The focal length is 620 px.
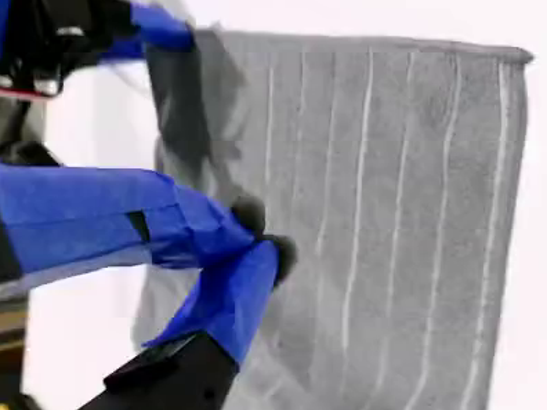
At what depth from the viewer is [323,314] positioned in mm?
360

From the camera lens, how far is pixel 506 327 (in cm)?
26.4

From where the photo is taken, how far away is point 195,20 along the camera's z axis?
44.9 cm

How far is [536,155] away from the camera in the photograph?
9.72 inches

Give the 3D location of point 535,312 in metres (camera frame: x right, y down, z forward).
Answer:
(0.108, 0.045, 0.253)

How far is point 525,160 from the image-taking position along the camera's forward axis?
251 mm

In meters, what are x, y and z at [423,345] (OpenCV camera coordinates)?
(0.073, 0.068, 0.301)

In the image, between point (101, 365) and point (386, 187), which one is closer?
point (386, 187)

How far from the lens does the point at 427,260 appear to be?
0.971 ft

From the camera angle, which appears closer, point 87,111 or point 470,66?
point 470,66

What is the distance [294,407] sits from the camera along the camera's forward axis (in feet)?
1.255

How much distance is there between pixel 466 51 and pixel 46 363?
0.711 metres

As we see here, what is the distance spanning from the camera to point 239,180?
41.4 centimetres

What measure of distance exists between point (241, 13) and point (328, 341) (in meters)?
0.214

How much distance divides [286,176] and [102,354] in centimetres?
37.4

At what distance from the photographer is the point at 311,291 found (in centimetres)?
36.8

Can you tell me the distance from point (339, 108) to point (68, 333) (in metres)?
0.523

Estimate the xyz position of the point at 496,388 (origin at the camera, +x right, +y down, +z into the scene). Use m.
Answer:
(0.098, 0.081, 0.271)

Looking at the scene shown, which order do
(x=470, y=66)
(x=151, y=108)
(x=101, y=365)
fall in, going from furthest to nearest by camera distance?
(x=101, y=365)
(x=151, y=108)
(x=470, y=66)

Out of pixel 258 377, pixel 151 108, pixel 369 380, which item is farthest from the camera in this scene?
pixel 151 108

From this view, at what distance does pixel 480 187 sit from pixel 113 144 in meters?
0.407

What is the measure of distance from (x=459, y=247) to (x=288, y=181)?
0.411ft

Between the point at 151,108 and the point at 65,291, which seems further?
the point at 65,291
